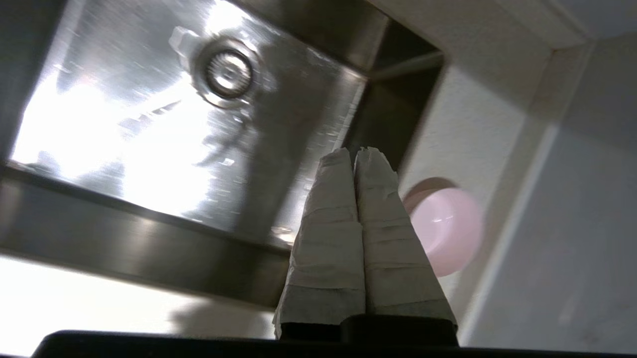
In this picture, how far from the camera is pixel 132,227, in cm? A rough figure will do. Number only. 48
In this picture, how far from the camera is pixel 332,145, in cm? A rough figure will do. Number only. 62
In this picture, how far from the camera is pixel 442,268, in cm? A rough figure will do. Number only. 44
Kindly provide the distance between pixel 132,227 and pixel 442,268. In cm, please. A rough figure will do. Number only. 46
